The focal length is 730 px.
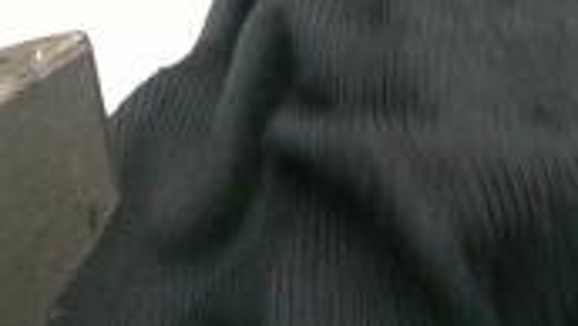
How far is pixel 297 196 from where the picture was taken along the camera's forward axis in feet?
0.416

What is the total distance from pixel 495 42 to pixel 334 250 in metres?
0.044

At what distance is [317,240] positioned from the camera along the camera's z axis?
122 millimetres

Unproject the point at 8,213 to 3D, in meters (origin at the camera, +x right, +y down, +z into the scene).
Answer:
(-0.024, 0.004, 0.072)

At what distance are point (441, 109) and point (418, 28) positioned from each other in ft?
0.050

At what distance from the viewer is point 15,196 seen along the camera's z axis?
73 millimetres

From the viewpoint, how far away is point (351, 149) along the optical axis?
4.71 inches

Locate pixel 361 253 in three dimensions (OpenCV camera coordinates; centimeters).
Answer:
(1.2, 1.4, 11.9)

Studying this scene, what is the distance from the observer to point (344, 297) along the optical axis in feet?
0.384

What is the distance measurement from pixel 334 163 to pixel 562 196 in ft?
0.121

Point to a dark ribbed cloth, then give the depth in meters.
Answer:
(468,119), 0.114 meters

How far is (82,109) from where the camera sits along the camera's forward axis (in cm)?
8.2

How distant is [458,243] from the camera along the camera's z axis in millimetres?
111

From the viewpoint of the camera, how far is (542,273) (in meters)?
0.109
